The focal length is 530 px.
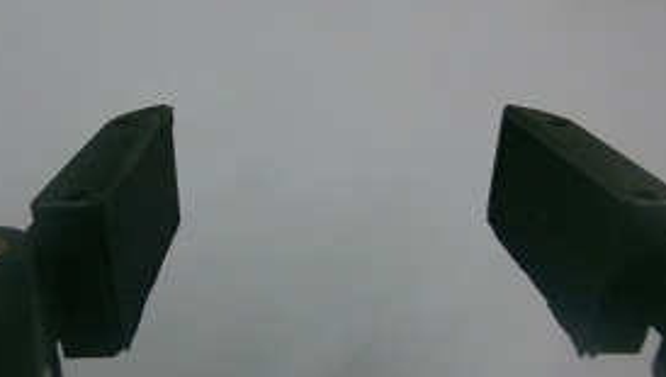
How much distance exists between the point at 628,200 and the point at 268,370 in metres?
0.11

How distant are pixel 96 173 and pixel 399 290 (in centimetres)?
11.9

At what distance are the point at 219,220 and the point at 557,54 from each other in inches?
7.36

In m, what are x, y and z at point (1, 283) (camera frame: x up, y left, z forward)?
(-0.012, 0.041, 0.063)

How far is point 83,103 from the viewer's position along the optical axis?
8.26 inches

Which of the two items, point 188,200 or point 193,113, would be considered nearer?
point 188,200

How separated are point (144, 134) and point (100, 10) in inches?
7.58

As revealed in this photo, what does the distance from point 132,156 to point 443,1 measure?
0.785 ft

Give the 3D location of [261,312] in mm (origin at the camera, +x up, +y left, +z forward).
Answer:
(-39, 23, 165)

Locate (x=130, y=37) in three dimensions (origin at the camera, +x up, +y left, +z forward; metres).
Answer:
(0.070, 0.094, 0.237)

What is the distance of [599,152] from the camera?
8.9 cm

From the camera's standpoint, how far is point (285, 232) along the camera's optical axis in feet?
0.60

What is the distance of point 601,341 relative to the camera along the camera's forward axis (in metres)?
0.09

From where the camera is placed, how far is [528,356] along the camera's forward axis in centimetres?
16.8

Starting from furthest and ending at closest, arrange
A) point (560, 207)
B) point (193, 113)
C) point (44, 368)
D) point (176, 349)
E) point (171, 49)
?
point (171, 49), point (193, 113), point (176, 349), point (560, 207), point (44, 368)

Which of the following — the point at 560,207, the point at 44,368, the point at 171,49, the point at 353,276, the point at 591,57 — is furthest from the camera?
the point at 591,57

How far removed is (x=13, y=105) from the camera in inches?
8.07

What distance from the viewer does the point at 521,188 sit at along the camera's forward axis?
3.92 inches

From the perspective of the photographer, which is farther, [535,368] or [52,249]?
[535,368]

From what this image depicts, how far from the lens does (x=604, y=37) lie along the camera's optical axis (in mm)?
277

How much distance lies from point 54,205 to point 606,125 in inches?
9.12

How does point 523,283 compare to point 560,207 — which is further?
point 523,283

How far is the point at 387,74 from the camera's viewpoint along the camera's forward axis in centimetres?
24.1
